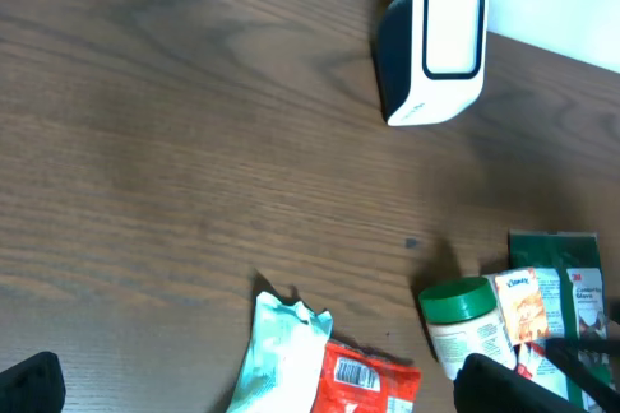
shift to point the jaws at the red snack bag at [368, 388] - 4 inches to the right / 8 inches down.
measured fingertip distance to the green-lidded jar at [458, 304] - 13 inches.
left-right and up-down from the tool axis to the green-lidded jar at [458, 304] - 7 inches to the right / 6 inches down.
